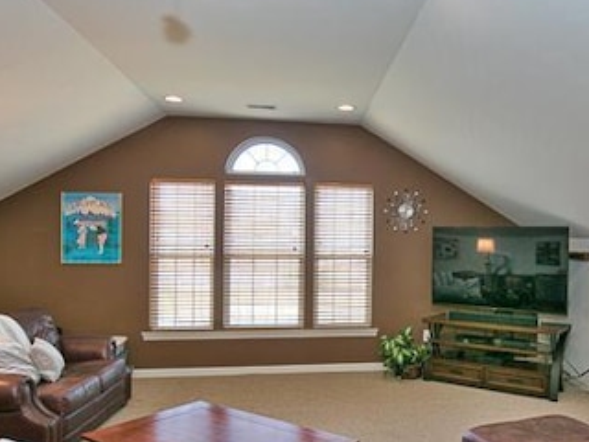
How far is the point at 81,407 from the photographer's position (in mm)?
4447

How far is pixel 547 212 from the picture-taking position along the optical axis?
5.26 meters

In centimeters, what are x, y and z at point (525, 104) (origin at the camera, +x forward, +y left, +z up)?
(341, -145, 73)

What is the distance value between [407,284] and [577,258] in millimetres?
1905

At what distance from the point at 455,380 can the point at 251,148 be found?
3369mm

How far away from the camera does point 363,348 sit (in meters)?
6.47

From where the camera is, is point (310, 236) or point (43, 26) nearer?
point (43, 26)

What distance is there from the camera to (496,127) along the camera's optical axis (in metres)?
4.06

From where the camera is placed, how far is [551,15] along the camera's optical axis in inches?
96.7

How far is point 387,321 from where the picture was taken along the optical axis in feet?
21.3

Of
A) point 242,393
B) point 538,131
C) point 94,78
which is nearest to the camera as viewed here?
point 538,131

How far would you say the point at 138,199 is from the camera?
21.5 ft

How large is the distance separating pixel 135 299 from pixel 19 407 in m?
2.49

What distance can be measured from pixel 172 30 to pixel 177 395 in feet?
11.3

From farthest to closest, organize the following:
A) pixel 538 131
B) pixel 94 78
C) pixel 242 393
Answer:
pixel 242 393
pixel 94 78
pixel 538 131

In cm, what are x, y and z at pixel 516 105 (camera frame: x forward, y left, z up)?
(351, -143, 74)

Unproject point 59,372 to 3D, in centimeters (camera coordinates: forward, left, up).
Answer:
(469, 171, -115)

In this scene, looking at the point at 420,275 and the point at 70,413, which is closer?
the point at 70,413

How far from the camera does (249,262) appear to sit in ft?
21.5

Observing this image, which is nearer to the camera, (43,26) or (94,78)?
(43,26)

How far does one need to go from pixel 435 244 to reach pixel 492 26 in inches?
144

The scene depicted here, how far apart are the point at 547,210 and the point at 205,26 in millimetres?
3498

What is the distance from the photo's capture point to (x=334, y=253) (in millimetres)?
6531
